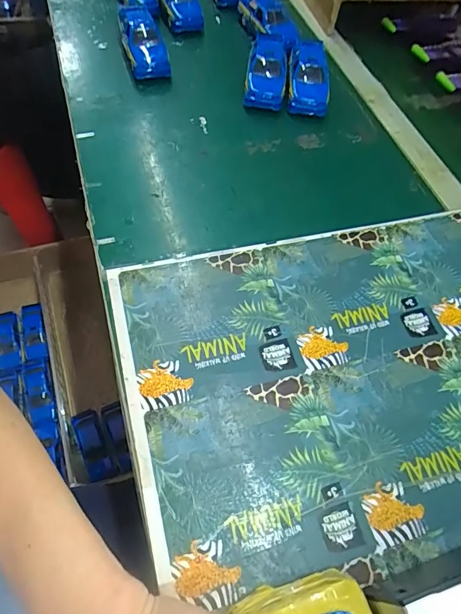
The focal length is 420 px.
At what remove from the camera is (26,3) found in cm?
102.6

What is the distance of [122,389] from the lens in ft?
1.138

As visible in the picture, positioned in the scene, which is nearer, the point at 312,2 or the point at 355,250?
the point at 355,250

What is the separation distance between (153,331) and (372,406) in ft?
0.659

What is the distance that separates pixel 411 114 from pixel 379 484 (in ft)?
1.791

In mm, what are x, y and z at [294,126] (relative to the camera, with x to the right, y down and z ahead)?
(82, -231, 536)

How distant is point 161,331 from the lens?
37.5cm

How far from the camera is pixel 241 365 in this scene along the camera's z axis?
36.4cm

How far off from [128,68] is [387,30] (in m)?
0.406

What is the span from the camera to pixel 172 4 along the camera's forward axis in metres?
0.578

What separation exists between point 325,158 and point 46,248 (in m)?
0.681

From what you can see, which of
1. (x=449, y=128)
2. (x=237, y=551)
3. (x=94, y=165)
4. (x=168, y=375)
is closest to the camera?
(x=237, y=551)

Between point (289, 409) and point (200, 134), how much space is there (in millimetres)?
349

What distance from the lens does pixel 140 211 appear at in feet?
1.452

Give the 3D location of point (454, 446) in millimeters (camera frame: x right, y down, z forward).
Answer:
(184, 114, 342)

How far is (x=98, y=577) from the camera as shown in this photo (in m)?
0.255

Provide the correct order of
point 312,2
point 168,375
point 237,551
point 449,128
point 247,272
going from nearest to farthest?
point 237,551 < point 168,375 < point 247,272 < point 449,128 < point 312,2

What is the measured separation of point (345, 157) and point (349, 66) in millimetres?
177

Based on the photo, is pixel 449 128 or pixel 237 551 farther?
pixel 449 128

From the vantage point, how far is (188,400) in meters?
0.344

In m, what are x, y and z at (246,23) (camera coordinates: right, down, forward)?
(0.023, -0.422, 0.621)

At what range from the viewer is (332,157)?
51.9 centimetres

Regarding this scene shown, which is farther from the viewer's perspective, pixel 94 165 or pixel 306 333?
pixel 94 165
